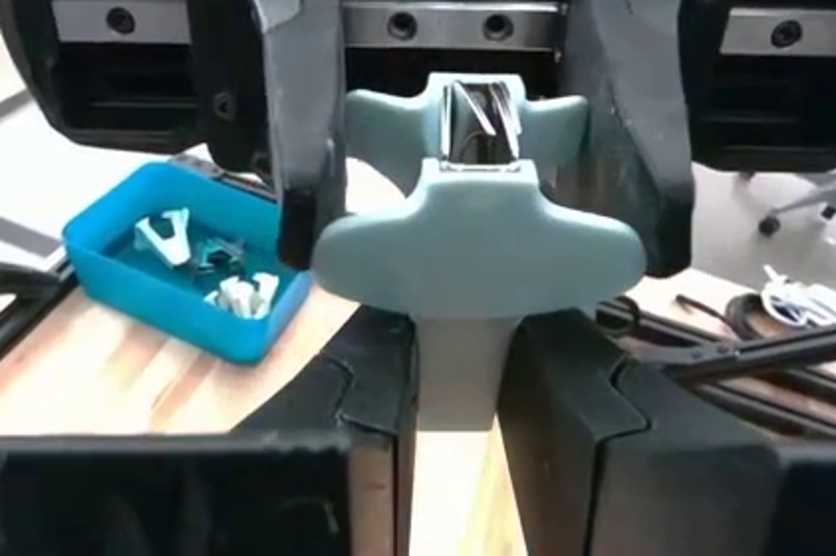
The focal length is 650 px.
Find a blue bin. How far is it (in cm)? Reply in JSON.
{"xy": [157, 294], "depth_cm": 49.2}
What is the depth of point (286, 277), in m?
0.577
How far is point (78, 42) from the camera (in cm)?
14.4
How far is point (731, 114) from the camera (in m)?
0.153
